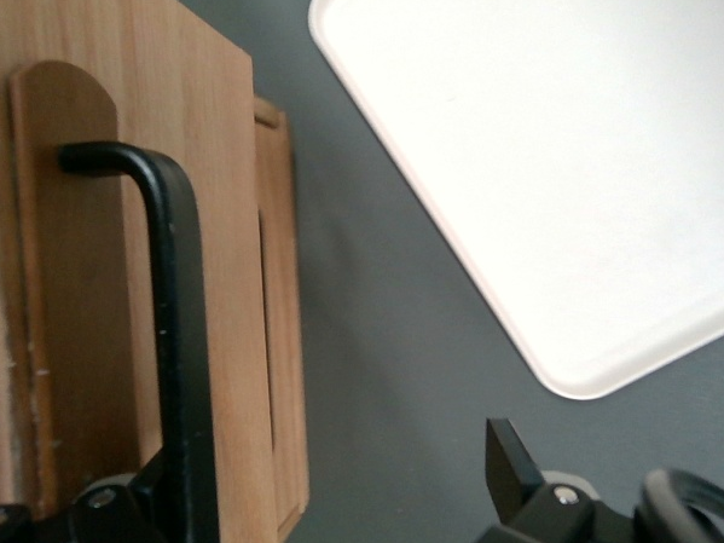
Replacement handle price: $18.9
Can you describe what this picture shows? A wooden piece of furniture with a black handle stands beside a white tray with rounded corners on a grey surface, with dark gripper parts at the bottom edge.
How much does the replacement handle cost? The replacement handle costs $18.9.
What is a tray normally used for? A tray is normally used for holding or carrying things such as food and dishes.
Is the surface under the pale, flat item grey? Yes, it is grey.
Q: distance between the spot at (494, 62) and the cream tray at pixel (561, 157)? Tell me briefly. Somewhere around 8.8 cm.
Depth check: which is nearer the camera, the spot at (236, 464) or the spot at (322, 136)? Tell me briefly. The spot at (236, 464), it seems.
In this image, which is closer: the cream tray at pixel (561, 157) or the spot at (3, 307)? Answer in a sentence. The closer one is the spot at (3, 307).
